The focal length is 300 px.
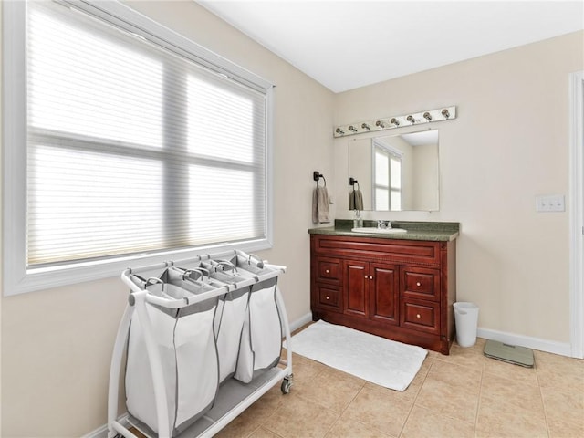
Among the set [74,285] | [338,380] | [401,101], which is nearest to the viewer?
[74,285]

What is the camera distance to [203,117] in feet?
6.84

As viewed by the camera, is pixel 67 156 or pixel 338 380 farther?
pixel 338 380

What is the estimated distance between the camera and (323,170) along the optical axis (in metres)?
3.33

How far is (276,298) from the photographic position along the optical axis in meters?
1.84

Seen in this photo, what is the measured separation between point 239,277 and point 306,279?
1504mm

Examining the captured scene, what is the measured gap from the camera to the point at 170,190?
188 centimetres

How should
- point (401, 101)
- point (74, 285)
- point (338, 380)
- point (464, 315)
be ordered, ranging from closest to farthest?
point (74, 285), point (338, 380), point (464, 315), point (401, 101)

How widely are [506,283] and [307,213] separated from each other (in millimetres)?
1868

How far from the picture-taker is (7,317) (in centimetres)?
124

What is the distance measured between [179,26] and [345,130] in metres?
2.03

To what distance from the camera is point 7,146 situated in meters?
1.23

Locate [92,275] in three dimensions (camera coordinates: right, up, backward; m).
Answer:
(-0.98, -0.28, -1.48)

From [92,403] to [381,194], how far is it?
286cm

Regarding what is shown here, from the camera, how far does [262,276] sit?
1.69 meters

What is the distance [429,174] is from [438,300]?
48.2 inches

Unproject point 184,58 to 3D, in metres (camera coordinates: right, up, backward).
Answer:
(-0.69, 1.03, -1.94)

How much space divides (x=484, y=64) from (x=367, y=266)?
2.07 m

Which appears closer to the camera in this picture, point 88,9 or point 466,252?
point 88,9

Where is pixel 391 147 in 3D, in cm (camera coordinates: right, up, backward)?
(104, 76, -317)

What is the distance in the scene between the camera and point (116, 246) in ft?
5.30

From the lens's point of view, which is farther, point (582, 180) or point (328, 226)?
point (328, 226)

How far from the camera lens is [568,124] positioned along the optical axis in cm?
233
